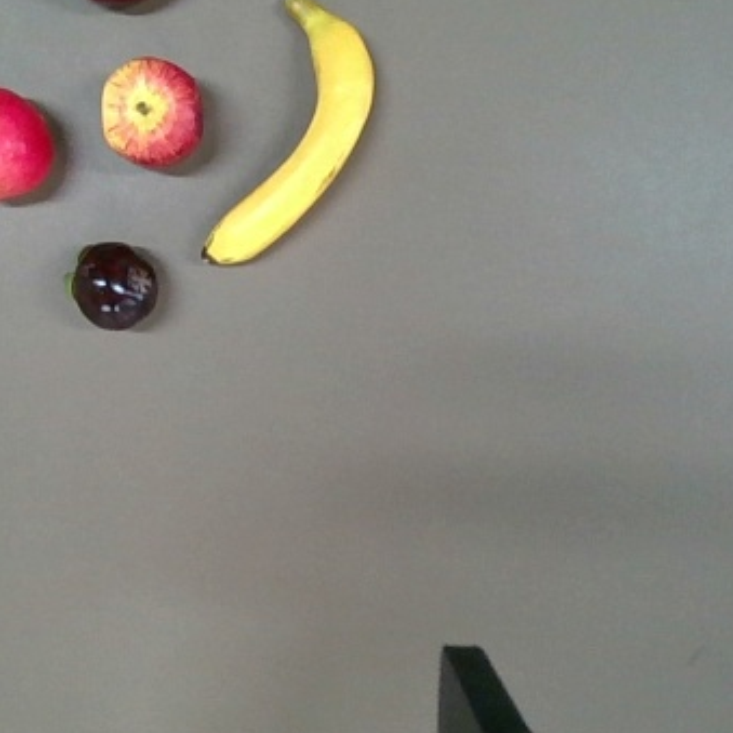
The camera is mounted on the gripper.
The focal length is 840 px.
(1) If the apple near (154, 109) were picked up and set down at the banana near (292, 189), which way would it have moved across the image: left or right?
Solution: right
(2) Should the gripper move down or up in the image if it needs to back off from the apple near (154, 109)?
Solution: down
